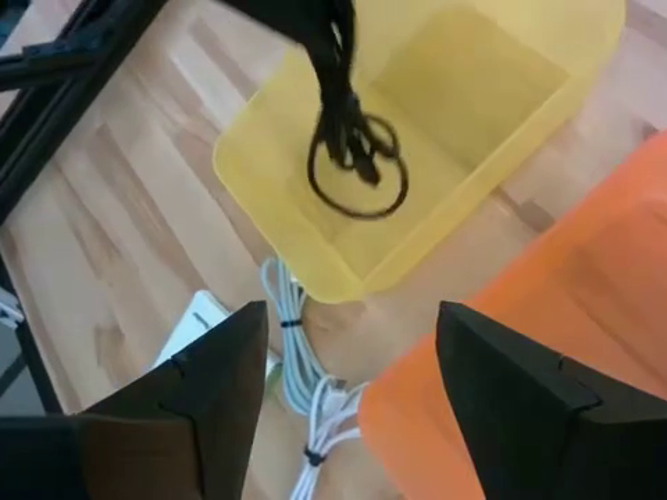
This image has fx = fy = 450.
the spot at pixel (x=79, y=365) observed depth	38.7 centimeters
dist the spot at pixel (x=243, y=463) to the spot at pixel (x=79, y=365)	37.3 centimeters
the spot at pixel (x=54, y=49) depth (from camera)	38.7 centimeters
